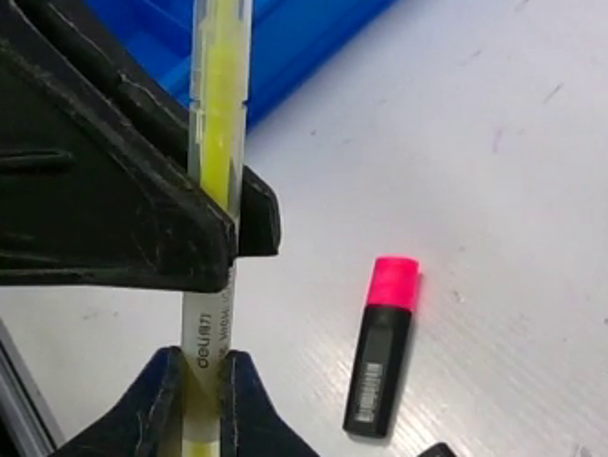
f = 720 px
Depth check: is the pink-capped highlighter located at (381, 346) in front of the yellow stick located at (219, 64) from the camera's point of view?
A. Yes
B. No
B
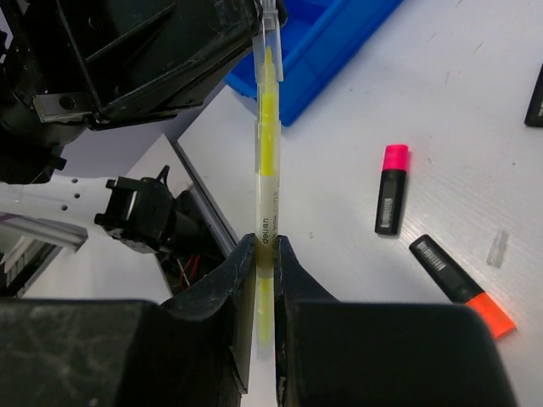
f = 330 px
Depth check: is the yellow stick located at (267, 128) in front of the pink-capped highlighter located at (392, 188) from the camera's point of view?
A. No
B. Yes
B
